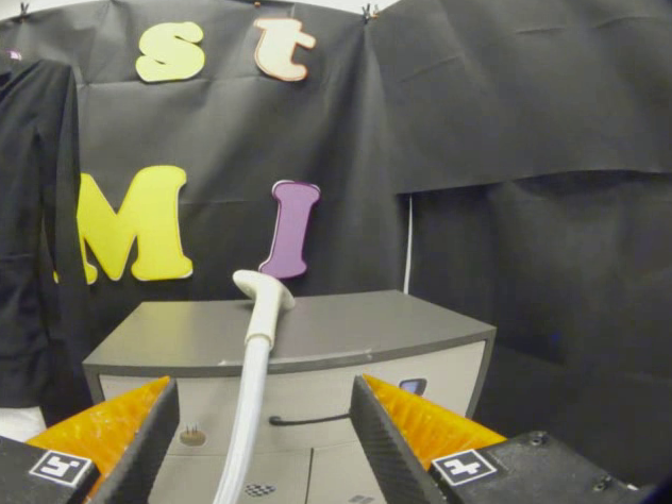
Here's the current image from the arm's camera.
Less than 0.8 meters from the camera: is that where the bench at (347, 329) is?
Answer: yes
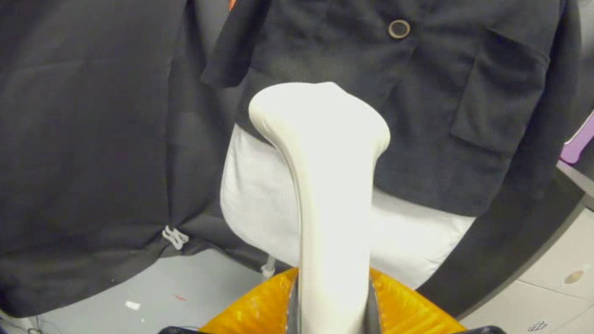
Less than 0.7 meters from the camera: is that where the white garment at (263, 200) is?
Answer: yes
